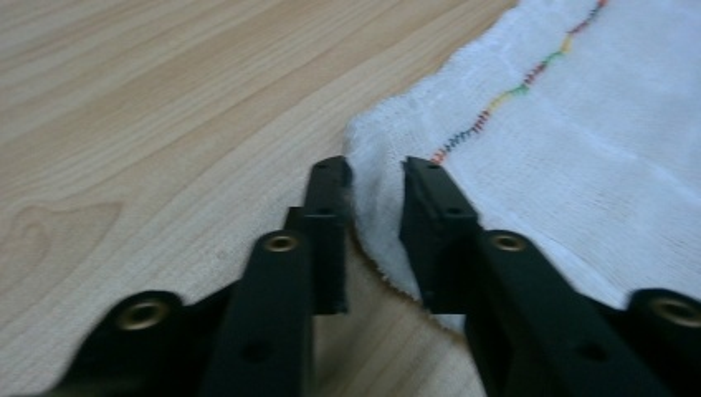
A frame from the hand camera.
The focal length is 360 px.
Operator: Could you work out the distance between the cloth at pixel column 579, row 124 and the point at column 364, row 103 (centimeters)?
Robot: My estimate is 7.8 centimetres.
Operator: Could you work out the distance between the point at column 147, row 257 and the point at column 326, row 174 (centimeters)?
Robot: My estimate is 5.6 centimetres.
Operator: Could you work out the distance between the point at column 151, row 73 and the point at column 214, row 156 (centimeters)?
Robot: My estimate is 4.4 centimetres.
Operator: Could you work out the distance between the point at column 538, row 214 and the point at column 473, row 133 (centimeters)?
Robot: My estimate is 3.3 centimetres.
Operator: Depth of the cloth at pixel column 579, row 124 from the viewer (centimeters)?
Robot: The depth is 12.8 centimetres.
